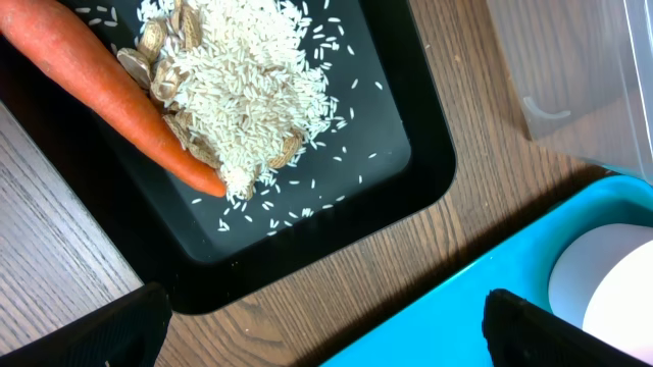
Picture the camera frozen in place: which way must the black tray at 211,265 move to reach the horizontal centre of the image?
right
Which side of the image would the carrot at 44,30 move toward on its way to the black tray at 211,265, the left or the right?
right
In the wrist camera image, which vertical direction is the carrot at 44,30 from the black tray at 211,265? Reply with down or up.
up
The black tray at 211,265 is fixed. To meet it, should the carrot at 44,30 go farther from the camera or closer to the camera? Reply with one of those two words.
farther
